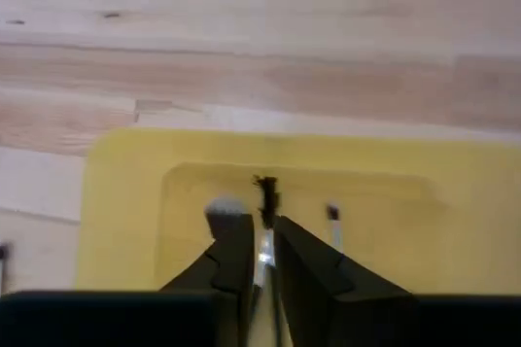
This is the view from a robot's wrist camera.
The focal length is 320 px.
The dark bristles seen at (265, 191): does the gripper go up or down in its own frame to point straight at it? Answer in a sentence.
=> You'd move down.
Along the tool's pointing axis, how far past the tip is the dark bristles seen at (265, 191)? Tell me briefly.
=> Looks like 0.081 m.
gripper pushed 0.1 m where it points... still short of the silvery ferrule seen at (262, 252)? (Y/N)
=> N.
